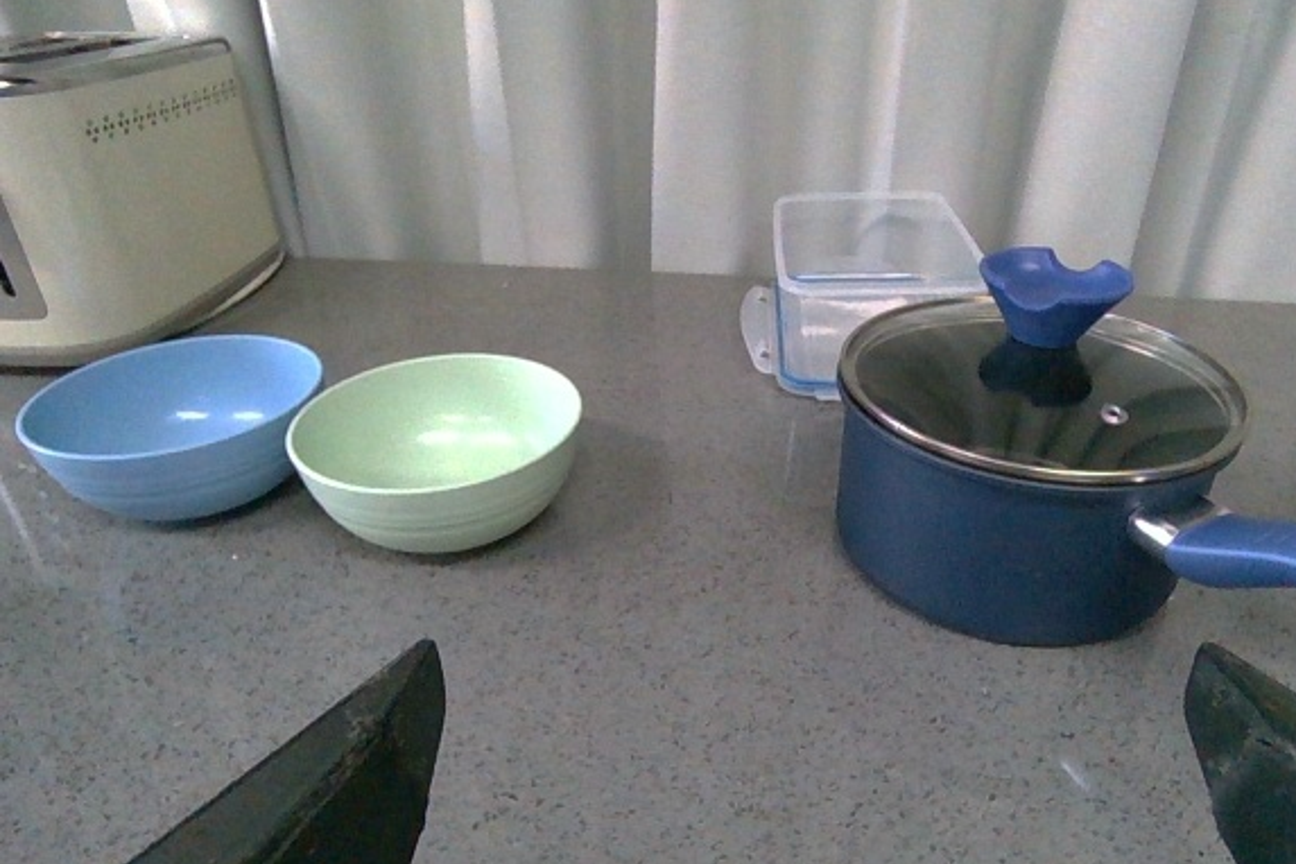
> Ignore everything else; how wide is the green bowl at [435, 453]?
127 mm
